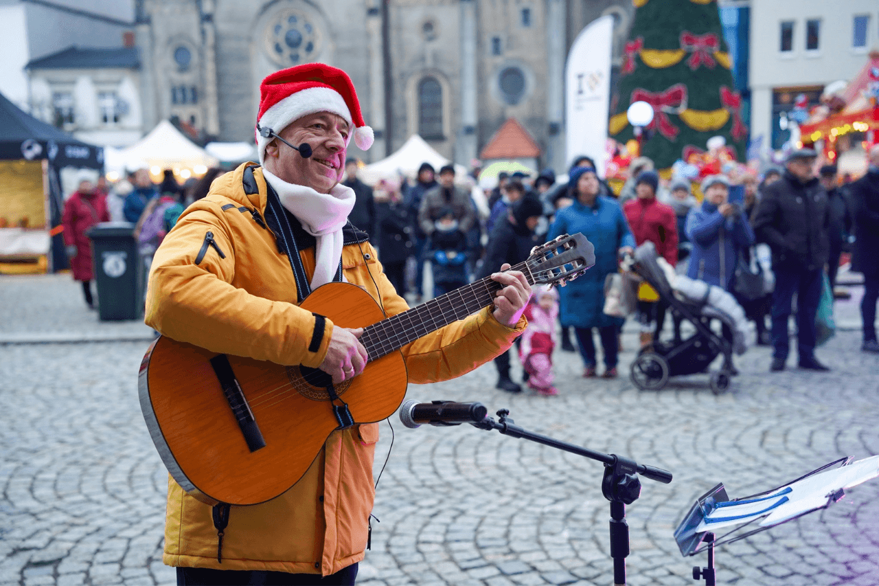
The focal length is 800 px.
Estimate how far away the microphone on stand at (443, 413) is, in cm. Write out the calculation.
Edge pixels: (399, 413), (487, 413)
Physical span ≈ 22.5 cm
Apparent span = 487 - 399 = 88 px
Distance = focal length × physical span / apparent span = 800 × 22.5 / 88 = 204.5 cm
